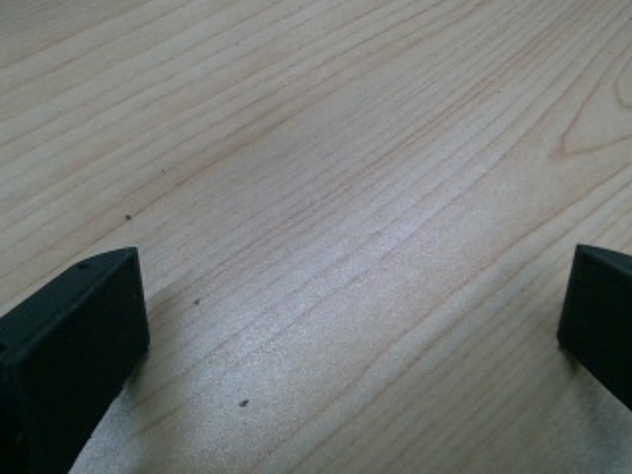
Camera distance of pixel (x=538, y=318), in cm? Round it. 10 cm
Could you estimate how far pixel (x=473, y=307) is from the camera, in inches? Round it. 4 in
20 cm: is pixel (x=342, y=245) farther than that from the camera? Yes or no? No
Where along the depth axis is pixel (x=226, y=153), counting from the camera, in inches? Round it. 4 in
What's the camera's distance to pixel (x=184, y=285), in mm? 97 mm
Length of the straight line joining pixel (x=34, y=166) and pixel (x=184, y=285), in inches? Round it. 2 in
